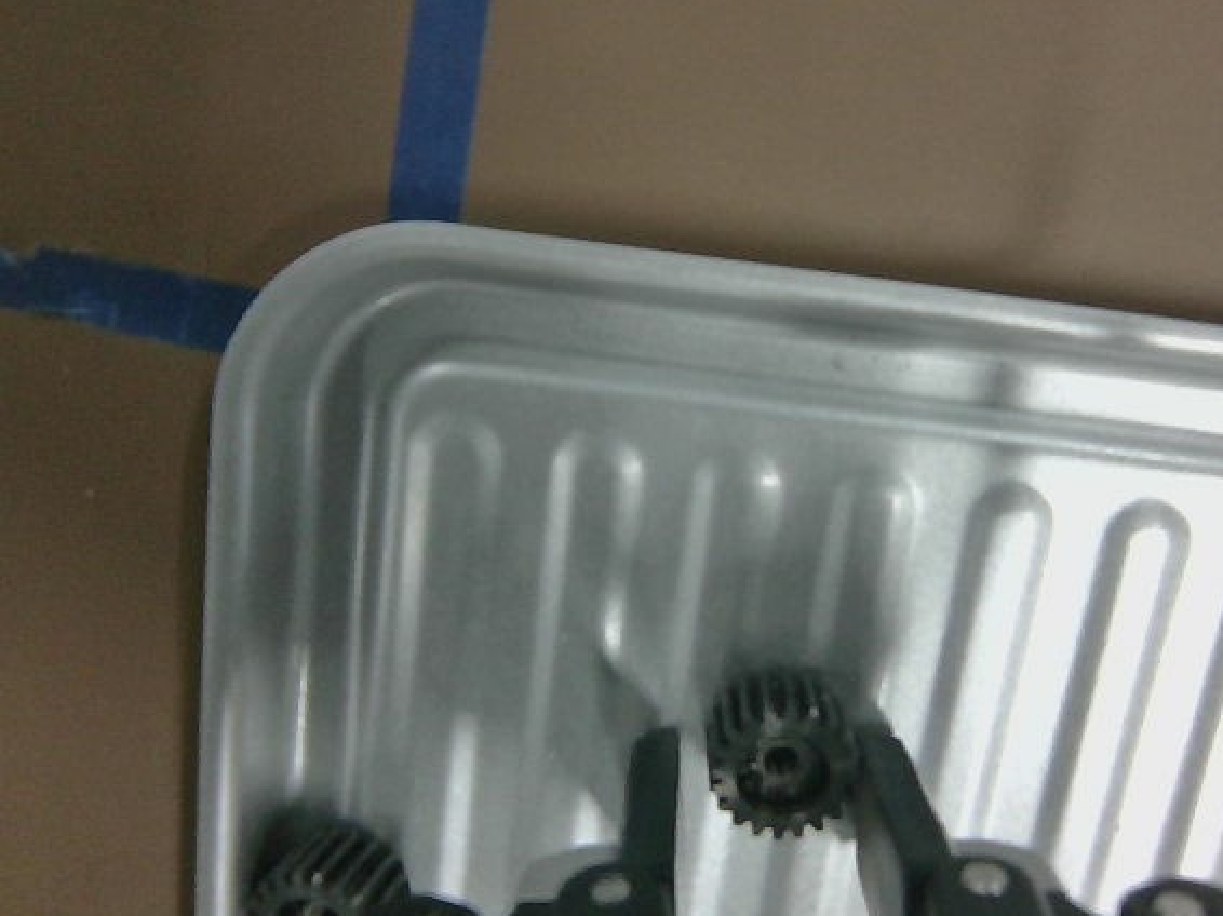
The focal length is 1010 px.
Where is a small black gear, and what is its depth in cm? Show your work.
Location: (781, 742)
Edge pixels: (782, 670), (782, 834)
Apparent span = 834 − 670 = 164 px
Actual span ≈ 2.3 cm
Distance = focal length × actual span / apparent span = 1010 × 2.3 / 164 = 14.2 cm
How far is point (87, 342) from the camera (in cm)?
14.4
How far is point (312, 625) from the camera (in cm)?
14.8
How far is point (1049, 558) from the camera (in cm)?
14.8
